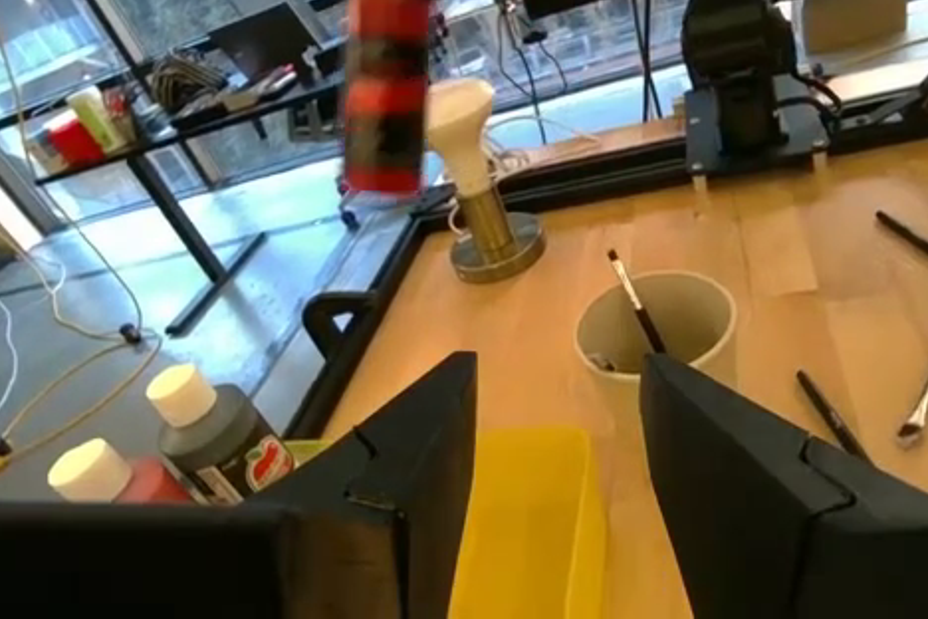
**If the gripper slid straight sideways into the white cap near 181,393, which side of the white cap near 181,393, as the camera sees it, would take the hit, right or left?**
right

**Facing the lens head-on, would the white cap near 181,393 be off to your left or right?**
right

